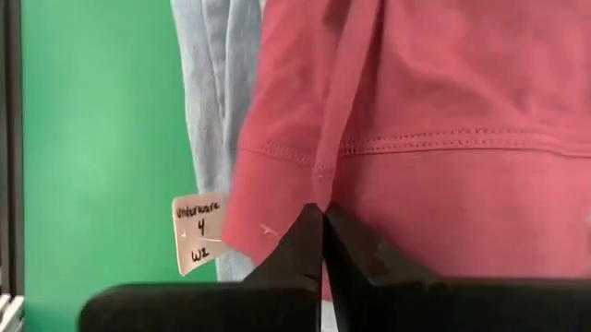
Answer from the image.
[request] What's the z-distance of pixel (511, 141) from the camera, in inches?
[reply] 3.2
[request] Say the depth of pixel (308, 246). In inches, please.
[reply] 2.8
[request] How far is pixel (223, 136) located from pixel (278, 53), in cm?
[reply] 6.5
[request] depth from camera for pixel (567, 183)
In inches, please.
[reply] 3.3
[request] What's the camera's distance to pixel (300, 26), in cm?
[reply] 12.6
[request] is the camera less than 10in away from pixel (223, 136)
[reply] Yes
